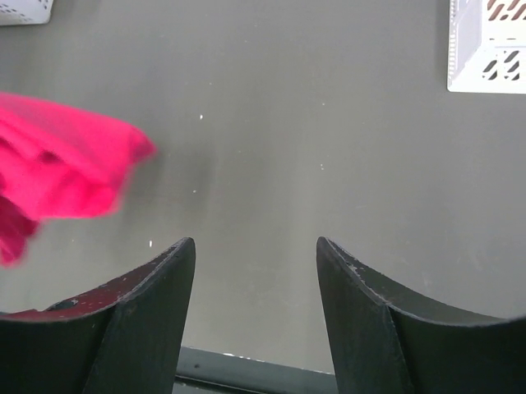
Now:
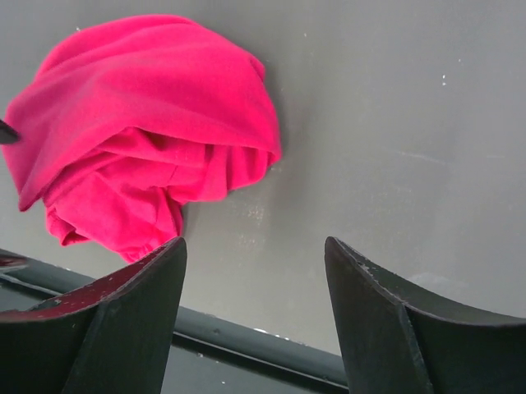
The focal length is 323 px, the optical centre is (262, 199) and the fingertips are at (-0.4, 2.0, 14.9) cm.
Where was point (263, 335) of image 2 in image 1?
[231, 359]
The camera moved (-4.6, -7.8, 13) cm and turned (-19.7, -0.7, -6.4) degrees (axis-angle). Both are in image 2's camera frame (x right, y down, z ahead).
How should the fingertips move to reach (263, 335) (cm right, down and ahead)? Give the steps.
Same point in image 1: (231, 359)
Lens distortion: small
Corrected for the turn = (231, 359) rotated by (19.7, 0.7, 6.4) degrees = (228, 233)
Shift in y = 233 - 335 = -102 px
Pixels from centre = 233 - 199 = 34 px
Depth = (focal length * move down - pixels from centre * move ahead) / shift = (323 * (-7.8) - 34 * 13) / (-102) = (-2519.4 - 442) / (-102) = -2961.4 / (-102) = 29.0 cm
Right of the camera = (x - centre x) * depth / focal length = (263 - 262) * 29.0 / 323 = 0.1 cm
Down from the camera = (y - centre y) * depth / focal length = (335 - 199) * 29.0 / 323 = 12.2 cm
From the fingertips = (right, down, depth) - fingertips = (0.1, 12.2, 29.0) - (-0.4, 2.0, 14.9) = (0.5, 10.2, 14.1) cm
Between the fingers? no
